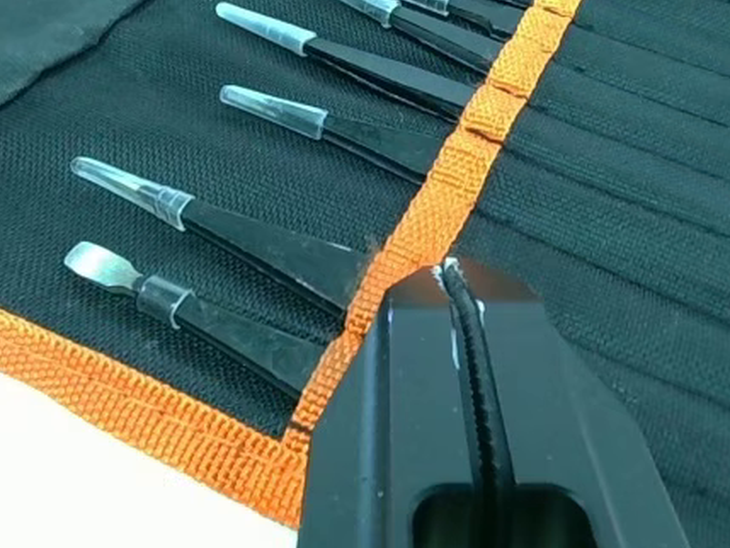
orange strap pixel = 509,87
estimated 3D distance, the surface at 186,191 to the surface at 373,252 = 0.03 m
